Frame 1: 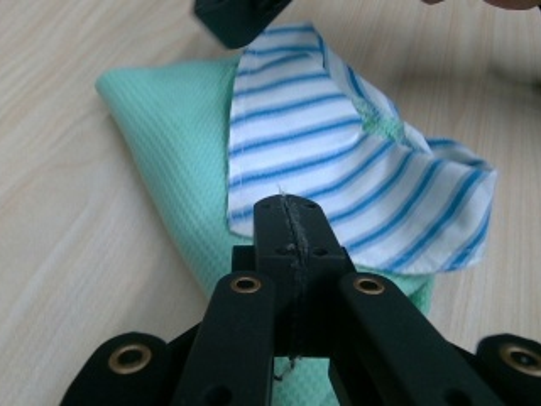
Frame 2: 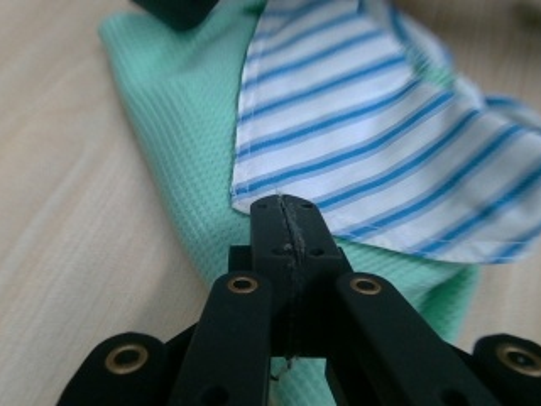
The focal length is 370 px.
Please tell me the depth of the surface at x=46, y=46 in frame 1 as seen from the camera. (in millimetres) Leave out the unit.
195
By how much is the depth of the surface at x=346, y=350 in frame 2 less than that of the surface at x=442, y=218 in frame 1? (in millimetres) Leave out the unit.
93
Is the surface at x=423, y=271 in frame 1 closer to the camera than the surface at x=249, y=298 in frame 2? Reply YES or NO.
NO
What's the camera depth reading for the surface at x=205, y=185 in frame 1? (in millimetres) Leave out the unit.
145
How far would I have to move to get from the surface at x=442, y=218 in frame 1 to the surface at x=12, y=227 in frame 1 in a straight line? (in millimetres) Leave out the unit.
182
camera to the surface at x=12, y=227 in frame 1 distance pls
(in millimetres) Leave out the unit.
147
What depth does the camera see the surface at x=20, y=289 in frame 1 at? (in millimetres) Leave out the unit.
137
